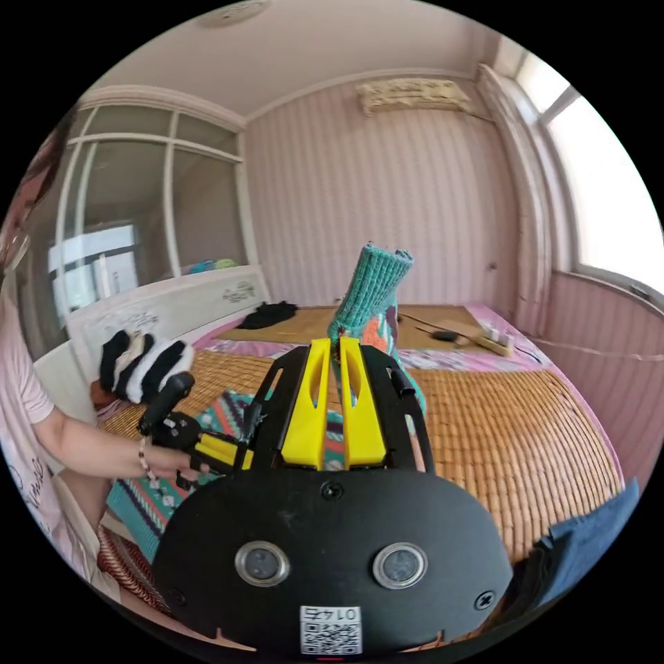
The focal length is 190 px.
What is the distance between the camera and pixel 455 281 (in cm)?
148.7

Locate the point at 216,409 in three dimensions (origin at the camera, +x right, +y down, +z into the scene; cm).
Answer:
(-43.9, 26.4, 62.7)

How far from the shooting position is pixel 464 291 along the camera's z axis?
58.86 inches

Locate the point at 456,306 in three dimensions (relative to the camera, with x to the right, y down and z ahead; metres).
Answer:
(1.083, -0.287, 1.492)

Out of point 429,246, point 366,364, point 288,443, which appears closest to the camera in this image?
point 288,443

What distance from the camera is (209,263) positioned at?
61.84 inches

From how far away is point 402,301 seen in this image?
168.3cm

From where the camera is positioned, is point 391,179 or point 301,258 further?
point 301,258

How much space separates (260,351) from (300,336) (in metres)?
0.276

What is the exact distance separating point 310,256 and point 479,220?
5.313 ft

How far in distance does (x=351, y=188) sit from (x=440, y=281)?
3.761 feet

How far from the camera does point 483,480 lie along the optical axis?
0.287 metres

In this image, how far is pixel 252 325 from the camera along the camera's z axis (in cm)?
148.6

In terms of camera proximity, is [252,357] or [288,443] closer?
[288,443]

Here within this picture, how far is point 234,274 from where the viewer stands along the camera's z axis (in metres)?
1.655

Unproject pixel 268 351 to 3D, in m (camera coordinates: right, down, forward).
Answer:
(-0.365, 0.069, 1.068)

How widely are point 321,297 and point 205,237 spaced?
5.378 ft

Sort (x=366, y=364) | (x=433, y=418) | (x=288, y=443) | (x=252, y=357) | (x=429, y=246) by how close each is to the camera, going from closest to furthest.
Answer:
(x=288, y=443)
(x=366, y=364)
(x=433, y=418)
(x=252, y=357)
(x=429, y=246)

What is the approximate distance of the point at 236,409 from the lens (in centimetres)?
62.9

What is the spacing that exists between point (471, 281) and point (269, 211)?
6.797 feet

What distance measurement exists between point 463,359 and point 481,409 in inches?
13.13

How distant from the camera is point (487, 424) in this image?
42.5cm
